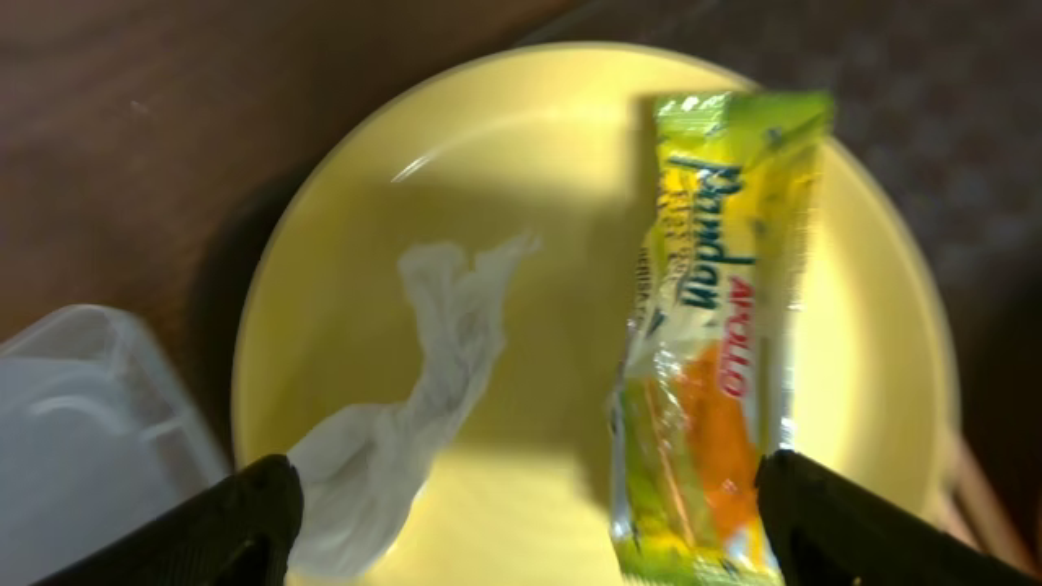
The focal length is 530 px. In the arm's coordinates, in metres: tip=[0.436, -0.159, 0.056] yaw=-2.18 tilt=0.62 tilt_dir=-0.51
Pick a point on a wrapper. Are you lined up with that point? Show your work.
Wrapper: at (715, 341)
Where the gripper would land, going straight down: (534, 443)
Gap right in the image ≈ 0.047 m
Gap up in the image ≈ 0.028 m
Image right, in the arm's axes = (cos(yaw), sin(yaw)) = (cos(-2.18), sin(-2.18)) = (-0.572, -0.820)
Image up, in the arm's axes = (-sin(yaw), cos(yaw)) = (0.820, -0.572)
Move = gap right × image right + gap up × image up = 0.047 × (-0.572, -0.820) + 0.028 × (0.820, -0.572) = (-0.004, -0.055) m
New position = tip + move = (0.436, -0.159) + (-0.004, -0.055) = (0.432, -0.214) m
Distance to move = √((-0.004)² + (-0.055)²) = 0.055 m
Lined up (within 0.02 m)? 0.055 ≥ 0.02, so no
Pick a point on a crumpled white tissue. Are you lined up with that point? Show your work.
Crumpled white tissue: at (407, 414)
Where the gripper would land, going straight down: (534, 443)
Gap right in the image ≈ -0.034 m
Gap up in the image ≈ 0.008 m
Image right, in the arm's axes = (cos(yaw), sin(yaw)) = (cos(-2.18), sin(-2.18)) = (-0.572, -0.820)
Image up, in the arm's axes = (-sin(yaw), cos(yaw)) = (0.820, -0.572)
Move = gap right × image right + gap up × image up = -0.034 × (-0.572, -0.820) + 0.008 × (0.820, -0.572) = (0.026, 0.023) m
New position = tip + move = (0.436, -0.159) + (0.026, 0.023) = (0.462, -0.136) m
Distance to move = √(0.026² + 0.023²) = 0.035 m
Lined up (within 0.02 m)? 0.035 ≥ 0.02, so no
